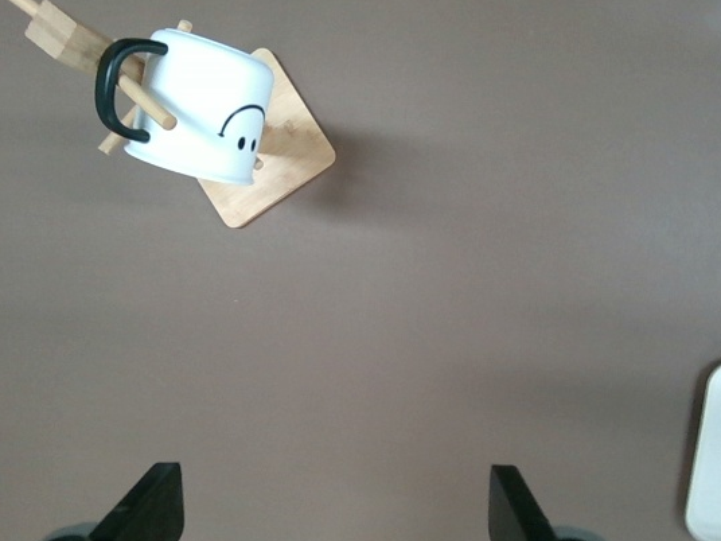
Which is closer to where the photo was taken from, the surface at [670, 284] or the cup at pixel [203, 109]?
Answer:
cup at pixel [203, 109]
Please tell me the depth of the surface at [283, 314] as seen from the camera. Report lengths in cm. Number only.
Answer:
65.0
How far does the camera sit from the surface at [693, 532]? Report lengths in cm. Number only.
Answer:
58.0
What's the as-the-crow-flies distance from the cup at pixel [203, 109] to the surface at [295, 146]? Report lengths in cm. Number only.
Answer:
28.4
What's the distance from my viewpoint to the surface at [576, 299]? Report lengths in cm. Number only.
Answer:
59.9
how far is the surface at [670, 284] from the surface at [448, 19] in real life
Report lengths in cm. Number only.
Answer:
39.4
Looking at this photo, what's the depth of the surface at [336, 491]? Report lengths in cm. Number only.
Answer:
65.0
